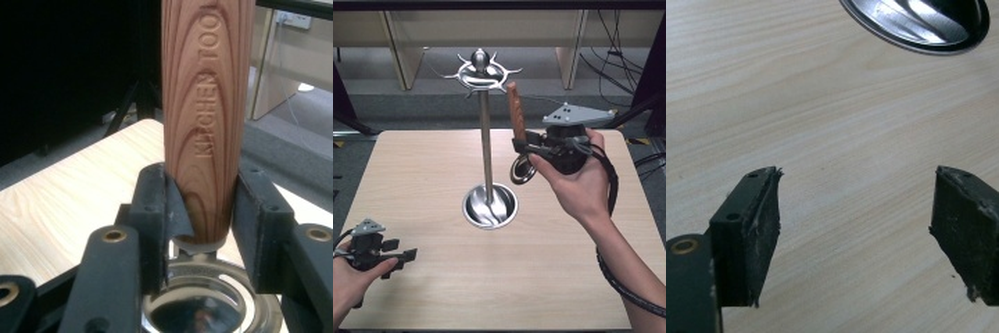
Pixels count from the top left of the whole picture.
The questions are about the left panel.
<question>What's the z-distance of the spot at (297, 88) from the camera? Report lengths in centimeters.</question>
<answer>214.0cm</answer>
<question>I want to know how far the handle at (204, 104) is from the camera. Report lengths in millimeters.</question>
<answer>84mm</answer>
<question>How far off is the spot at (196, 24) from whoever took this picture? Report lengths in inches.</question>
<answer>3.0in</answer>
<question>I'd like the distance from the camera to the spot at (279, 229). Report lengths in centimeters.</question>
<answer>7.5cm</answer>
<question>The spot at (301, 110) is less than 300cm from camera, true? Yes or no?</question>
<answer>yes</answer>
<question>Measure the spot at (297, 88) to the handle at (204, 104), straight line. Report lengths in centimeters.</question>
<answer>232.1cm</answer>
